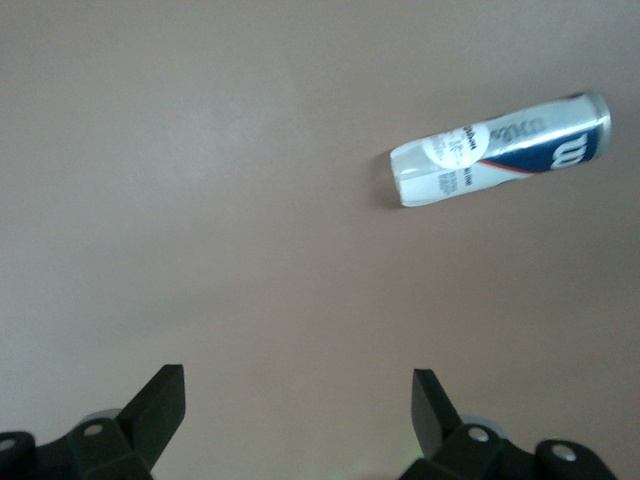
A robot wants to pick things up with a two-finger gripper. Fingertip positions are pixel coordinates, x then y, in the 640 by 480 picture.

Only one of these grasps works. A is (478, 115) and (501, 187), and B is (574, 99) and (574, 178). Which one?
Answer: A

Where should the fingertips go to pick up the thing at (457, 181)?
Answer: [[485, 111], [498, 190]]

